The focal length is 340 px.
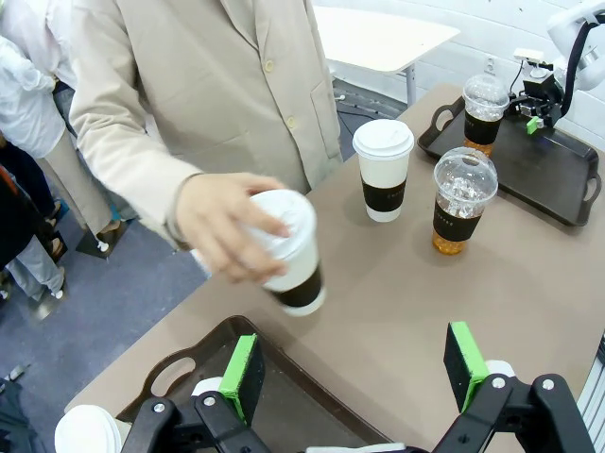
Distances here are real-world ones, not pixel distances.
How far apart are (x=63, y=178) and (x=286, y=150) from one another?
1.587m

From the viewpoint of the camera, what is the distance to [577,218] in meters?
0.501

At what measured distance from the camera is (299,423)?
1.318ft

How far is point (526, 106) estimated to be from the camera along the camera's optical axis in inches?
22.44

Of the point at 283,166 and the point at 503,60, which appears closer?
the point at 283,166

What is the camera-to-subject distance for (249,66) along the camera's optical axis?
1.650 feet

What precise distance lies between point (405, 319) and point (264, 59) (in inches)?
17.97

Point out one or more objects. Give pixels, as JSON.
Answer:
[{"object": "brown sleeve", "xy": [302, 290]}]

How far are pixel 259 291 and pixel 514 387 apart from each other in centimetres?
48.0

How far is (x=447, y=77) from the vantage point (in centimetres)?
201.8

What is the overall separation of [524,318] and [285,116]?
20.50 inches

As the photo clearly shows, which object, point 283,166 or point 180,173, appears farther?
point 283,166

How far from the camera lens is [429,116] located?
0.757m

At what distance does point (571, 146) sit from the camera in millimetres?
616

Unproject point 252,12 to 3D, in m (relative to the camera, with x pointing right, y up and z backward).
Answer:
(-0.076, 0.340, -0.453)

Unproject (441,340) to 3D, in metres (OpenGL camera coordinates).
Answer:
(0.196, -0.153, -0.438)

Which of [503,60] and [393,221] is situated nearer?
[393,221]

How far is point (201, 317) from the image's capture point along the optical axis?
0.524m
